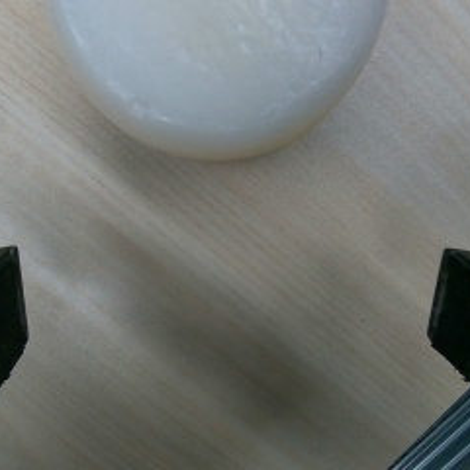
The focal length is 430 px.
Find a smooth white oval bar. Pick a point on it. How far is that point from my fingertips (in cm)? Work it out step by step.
Where the fingertips would meet: pixel (222, 259), depth ~ 11.2 cm
Smooth white oval bar: pixel (214, 75), depth ~ 7.4 cm
Forward = object depth - fingertip depth = 7.4 - 11.2 = -3.8 cm
Right of the fingertips ~ -0.4 cm
Down from the fingertips ~ -3.4 cm
Distance = sqrt(forward**2 + right**2 + down**2) = sqrt((-3.8)**2 + (-0.4)**2 + (-3.4)**2) = 5.1 cm
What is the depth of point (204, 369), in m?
0.127
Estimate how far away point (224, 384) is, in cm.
12.8
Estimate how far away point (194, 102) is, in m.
0.075
